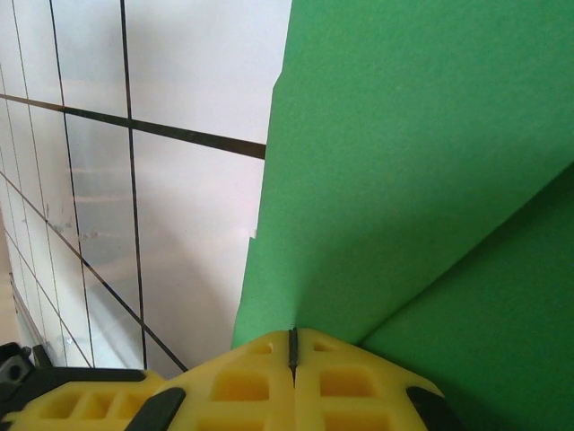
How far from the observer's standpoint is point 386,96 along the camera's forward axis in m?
0.064

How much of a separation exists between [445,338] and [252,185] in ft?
0.200

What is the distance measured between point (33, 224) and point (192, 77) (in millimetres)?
341

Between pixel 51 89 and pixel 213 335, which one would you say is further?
pixel 51 89

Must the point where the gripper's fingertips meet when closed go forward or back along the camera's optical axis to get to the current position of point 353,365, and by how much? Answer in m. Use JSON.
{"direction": "back", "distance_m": 0.022}

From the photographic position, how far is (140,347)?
7.55 inches

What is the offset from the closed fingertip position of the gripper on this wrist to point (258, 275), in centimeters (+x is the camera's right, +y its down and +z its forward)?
(-1.0, -1.9, 0.8)

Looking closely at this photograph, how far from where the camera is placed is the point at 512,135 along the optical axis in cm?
5.1

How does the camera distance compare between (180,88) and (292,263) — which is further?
(180,88)

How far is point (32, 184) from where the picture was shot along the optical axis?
328 mm

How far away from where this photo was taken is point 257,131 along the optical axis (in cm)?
9.4

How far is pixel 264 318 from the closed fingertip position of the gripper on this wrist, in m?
0.014

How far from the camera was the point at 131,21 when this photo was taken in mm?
134

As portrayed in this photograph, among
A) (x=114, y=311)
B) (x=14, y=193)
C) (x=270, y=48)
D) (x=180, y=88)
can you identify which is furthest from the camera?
(x=14, y=193)

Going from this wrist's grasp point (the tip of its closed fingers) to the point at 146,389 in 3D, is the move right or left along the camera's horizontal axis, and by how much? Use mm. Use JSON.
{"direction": "left", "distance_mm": 50}

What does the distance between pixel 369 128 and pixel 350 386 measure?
0.051 m

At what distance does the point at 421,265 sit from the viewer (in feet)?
0.213

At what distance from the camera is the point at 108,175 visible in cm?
18.0

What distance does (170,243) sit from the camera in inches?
5.61

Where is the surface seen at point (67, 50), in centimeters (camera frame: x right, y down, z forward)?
(-12.0, -9.2, 19.2)

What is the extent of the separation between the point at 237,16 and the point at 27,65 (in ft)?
0.839

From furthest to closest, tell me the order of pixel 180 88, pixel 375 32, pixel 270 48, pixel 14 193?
1. pixel 14 193
2. pixel 180 88
3. pixel 270 48
4. pixel 375 32

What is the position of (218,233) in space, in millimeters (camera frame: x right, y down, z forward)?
(-22, 4, 116)

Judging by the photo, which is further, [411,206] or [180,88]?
[180,88]

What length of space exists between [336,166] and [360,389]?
0.046 m

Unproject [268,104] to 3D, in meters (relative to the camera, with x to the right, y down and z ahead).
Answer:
(-0.005, -0.029, 0.090)

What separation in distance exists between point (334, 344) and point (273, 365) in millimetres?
16
